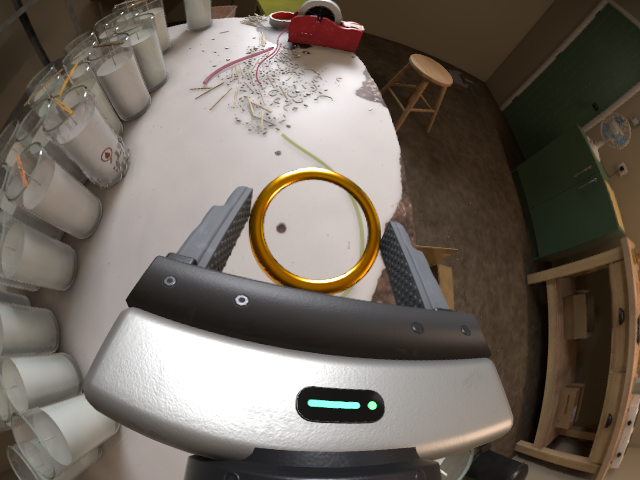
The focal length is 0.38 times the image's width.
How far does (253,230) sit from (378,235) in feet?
0.263

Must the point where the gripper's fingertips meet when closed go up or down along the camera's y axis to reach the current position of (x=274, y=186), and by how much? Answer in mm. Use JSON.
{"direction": "up", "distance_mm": 20}

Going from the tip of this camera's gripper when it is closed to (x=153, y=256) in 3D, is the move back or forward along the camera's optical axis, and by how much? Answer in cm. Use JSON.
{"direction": "forward", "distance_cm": 12.5}

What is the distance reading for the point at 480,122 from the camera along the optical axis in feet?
5.677

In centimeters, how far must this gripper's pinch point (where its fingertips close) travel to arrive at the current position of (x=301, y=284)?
4.4

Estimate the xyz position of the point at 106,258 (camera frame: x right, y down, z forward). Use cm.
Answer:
(-31.4, 2.7, 25.8)

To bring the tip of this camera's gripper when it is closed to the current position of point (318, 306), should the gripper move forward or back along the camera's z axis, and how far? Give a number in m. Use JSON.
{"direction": "back", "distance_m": 0.089}

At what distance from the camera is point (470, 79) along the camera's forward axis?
202.6 centimetres

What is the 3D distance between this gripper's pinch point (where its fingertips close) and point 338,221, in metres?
0.193

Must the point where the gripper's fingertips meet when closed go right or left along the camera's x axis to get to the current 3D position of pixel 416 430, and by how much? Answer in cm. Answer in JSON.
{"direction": "right", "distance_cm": 2.1}

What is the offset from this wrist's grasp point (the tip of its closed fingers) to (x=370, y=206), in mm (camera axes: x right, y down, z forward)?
(35, -9, 10)

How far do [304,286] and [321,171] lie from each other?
0.258 ft

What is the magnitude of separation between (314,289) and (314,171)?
0.259ft

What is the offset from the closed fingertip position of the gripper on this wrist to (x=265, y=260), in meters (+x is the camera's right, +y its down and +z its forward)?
(-0.032, 0.026, -0.014)

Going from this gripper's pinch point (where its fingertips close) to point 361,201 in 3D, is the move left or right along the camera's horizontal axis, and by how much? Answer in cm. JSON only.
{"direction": "right", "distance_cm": 2.8}

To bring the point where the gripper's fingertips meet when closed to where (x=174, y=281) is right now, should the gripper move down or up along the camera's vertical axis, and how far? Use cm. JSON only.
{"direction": "down", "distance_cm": 2.5}

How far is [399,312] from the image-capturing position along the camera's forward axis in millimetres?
69

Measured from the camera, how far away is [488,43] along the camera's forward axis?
5.220 ft

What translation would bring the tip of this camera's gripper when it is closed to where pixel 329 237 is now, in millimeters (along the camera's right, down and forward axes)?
(13, 11, 182)

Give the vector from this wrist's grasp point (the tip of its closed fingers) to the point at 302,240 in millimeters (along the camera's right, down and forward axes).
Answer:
(-23, 15, 173)
